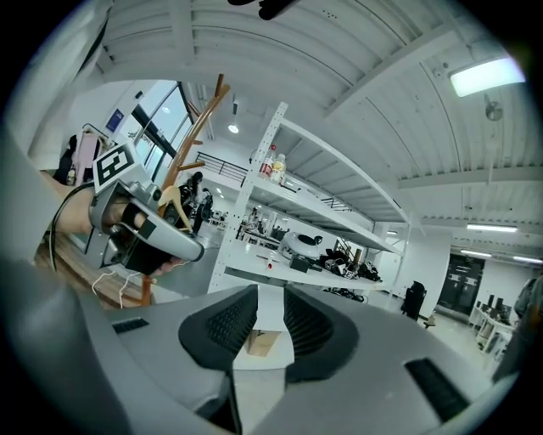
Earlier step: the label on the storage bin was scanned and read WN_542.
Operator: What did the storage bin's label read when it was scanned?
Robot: The storage bin's label read WN_542.
Operator: Depth reading at the point at x=189, y=245? [inches] Leave out the unit.
Robot: 5.4
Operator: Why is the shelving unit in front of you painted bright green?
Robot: The shelving unit isn't green; it's white.
Operator: Estimate the camera's range to the rack at x=199, y=118. [inches] Leave out the unit.
Robot: 13.3
Operator: Tell me the distance from the viewpoint to the point at x=185, y=146. [inches] Leave out the unit.
Robot: 13.2
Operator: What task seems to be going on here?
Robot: Someone seems to be using hand-held grippers near a white shelf, perhaps to handle items, though the exact task isn't clear.
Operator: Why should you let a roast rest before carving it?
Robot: Resting lets the juices settle back into the meat, so less runs out when you carve it.
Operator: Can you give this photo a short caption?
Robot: Gripper view of a workshop with white shelves
